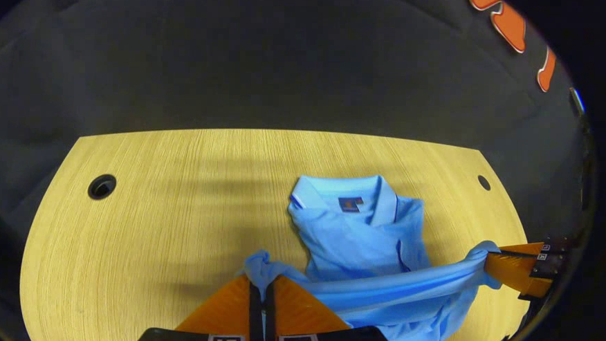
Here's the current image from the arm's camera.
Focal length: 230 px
Compute the depth of the spot at pixel (x=126, y=295) in camera coordinates.
=> 0.160 meters.
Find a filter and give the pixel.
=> I can't tell, because I don't see any filter.
Work out how far the spot at pixel (x=317, y=168) is from the camera's viewpoint.
=> 0.376 meters.
The spot at pixel (x=75, y=209) is how far from the wooden table at pixel (x=151, y=240)?
=> 0.173 meters.
Tell me how far into the scene the light blue polo shirt at pixel (x=366, y=240) sits, measured from the camera.
=> 0.282 meters.
